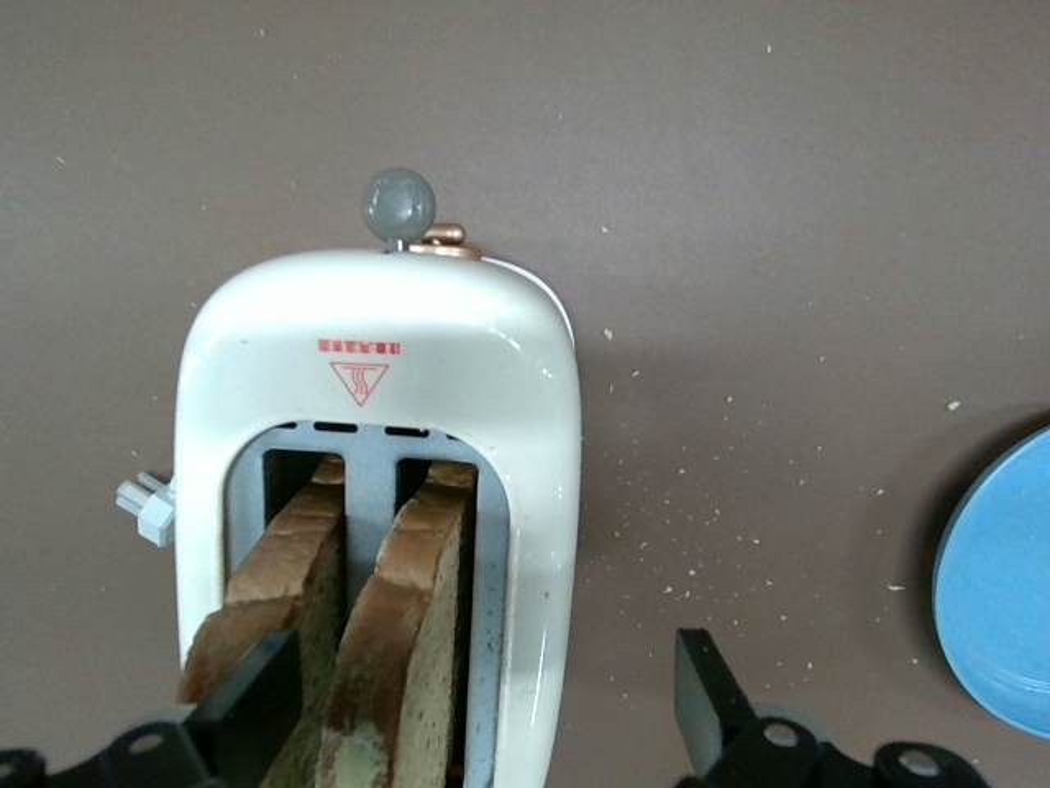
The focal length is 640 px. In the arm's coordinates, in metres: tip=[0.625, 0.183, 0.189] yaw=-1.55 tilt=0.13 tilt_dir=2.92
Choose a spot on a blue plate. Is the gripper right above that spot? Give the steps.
Blue plate: at (993, 558)
Where the gripper would land: (500, 578)
Error right in the image ≈ 0.266 m
Error up in the image ≈ -0.074 m (measured parallel to the ground, though from here the point appears above the landing spot)
Image right, in the arm's axes = (cos(yaw), sin(yaw)) = (cos(-1.55), sin(-1.55)) = (0.021, -1.000)
Image up, in the arm's axes = (-sin(yaw), cos(yaw)) = (1.000, 0.021)
Move = error right × image right + error up × image up = 0.266 × (0.021, -1.000) + (-0.074) × (1.000, 0.021) = (-0.068, -0.268) m
Target = tip + move = (0.625, 0.183) + (-0.068, -0.268) = (0.557, -0.085) m
Distance to move = √((-0.068)² + (-0.268)²) = 0.276 m
Lined up (within 0.02 m)? 0.276 ≥ 0.02, so no
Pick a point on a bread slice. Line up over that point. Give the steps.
Bread slice: at (388, 734)
Where the gripper would land: (500, 578)
Error right in the image ≈ -0.021 m
Error up in the image ≈ -0.005 m
Image right, in the arm's axes = (cos(yaw), sin(yaw)) = (cos(-1.55), sin(-1.55)) = (0.021, -1.000)
Image up, in the arm's axes = (-sin(yaw), cos(yaw)) = (1.000, 0.021)
Move = error right × image right + error up × image up = -0.021 × (0.021, -1.000) + (-0.005) × (1.000, 0.021) = (-0.005, 0.021) m
Target = tip + move = (0.625, 0.183) + (-0.005, 0.021) = (0.620, 0.204) m
Distance to move = √((-0.005)² + 0.021²) = 0.022 m
Lined up before moving (within 0.02 m)? 0.022 ≥ 0.02, so no
